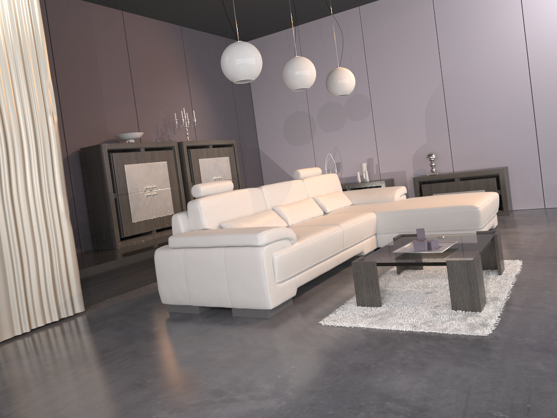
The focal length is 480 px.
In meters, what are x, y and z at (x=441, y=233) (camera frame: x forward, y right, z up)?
(4.08, 1.38, -0.41)

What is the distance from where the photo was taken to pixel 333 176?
5.28m

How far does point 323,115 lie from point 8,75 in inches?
183

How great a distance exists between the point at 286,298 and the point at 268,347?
61 cm

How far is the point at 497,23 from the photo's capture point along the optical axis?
19.2 ft

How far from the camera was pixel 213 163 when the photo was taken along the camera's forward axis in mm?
6249

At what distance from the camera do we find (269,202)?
4.14m

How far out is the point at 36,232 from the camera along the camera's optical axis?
11.2ft

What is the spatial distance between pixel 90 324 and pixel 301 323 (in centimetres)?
154

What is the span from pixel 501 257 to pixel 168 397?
7.61 ft

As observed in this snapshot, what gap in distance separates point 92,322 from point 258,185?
4.62 m

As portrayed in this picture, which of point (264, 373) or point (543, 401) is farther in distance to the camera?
point (264, 373)

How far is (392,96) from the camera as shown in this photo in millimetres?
6630

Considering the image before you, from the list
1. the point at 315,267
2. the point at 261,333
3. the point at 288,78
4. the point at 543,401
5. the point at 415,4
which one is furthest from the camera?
the point at 415,4

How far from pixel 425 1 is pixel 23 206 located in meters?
5.35

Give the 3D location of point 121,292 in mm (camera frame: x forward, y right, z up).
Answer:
(4137, -1352, -921)

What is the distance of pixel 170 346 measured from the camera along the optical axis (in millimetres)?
2639

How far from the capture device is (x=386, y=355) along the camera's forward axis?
2147 millimetres

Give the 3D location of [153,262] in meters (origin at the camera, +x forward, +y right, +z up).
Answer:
(4.47, -1.16, -0.72)

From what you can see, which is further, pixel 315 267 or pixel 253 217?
pixel 253 217

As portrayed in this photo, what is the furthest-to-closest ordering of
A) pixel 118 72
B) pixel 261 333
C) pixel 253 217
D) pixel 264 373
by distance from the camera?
pixel 118 72
pixel 253 217
pixel 261 333
pixel 264 373

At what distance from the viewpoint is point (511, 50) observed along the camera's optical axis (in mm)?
5811

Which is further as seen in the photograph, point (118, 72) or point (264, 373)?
point (118, 72)
